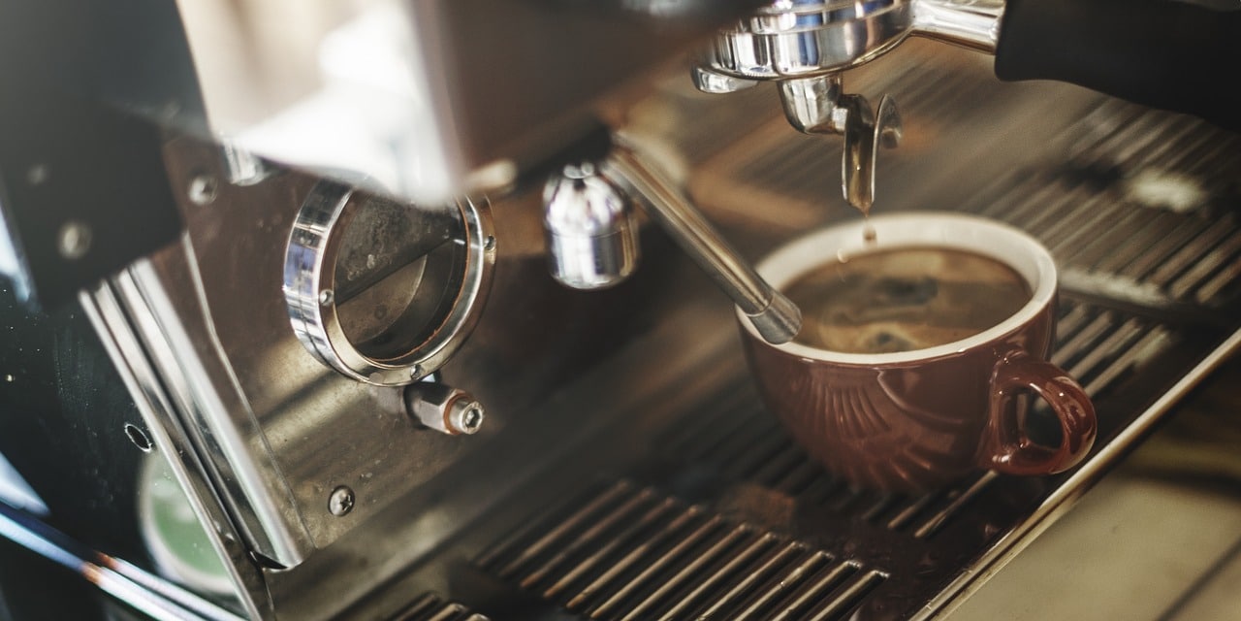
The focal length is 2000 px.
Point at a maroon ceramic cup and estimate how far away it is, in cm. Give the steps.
Pixel: (926, 384)
Endpoints: (745, 349), (1087, 396)
Size in the image = √((1087 − 745)² + (396 − 349)²) = 345 px
Real size ≈ 10.5 cm
Depth = focal length × real size / size in the image = 2000 × 10.5 / 345 = 60.9 cm
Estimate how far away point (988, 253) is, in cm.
64.8
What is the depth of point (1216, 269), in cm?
71.5
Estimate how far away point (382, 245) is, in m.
0.565
